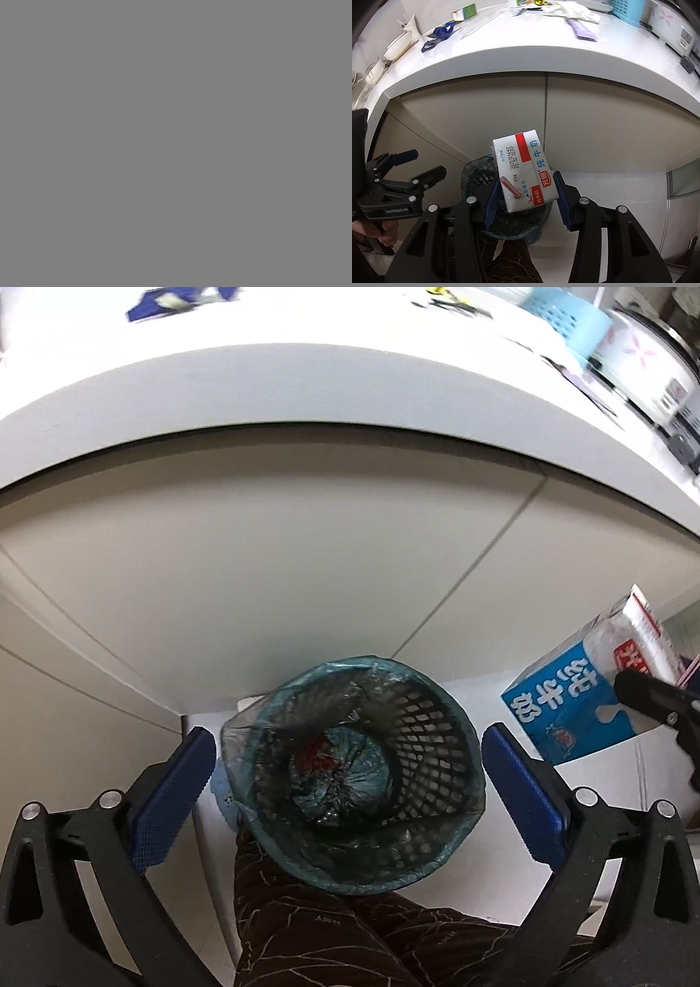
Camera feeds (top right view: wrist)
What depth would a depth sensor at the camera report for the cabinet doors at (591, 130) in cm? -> 29.6 centimetres
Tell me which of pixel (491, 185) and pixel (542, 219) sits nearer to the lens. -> pixel (491, 185)
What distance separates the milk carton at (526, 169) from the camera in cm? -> 10.1 centimetres
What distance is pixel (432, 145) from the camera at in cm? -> 43.6 centimetres
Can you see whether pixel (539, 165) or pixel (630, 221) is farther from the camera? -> pixel (539, 165)
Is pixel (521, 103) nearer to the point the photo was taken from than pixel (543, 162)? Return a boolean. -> false
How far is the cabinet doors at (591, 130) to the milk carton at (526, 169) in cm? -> 25.0 centimetres
